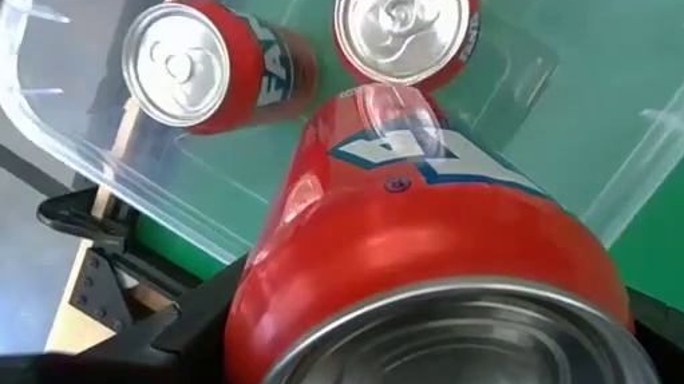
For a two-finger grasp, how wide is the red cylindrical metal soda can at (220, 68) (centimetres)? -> The red cylindrical metal soda can at (220, 68): about 5.8 cm.
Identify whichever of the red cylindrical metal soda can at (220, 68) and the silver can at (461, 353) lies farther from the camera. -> My answer is the red cylindrical metal soda can.
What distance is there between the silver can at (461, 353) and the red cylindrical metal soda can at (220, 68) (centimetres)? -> ~16.6 cm
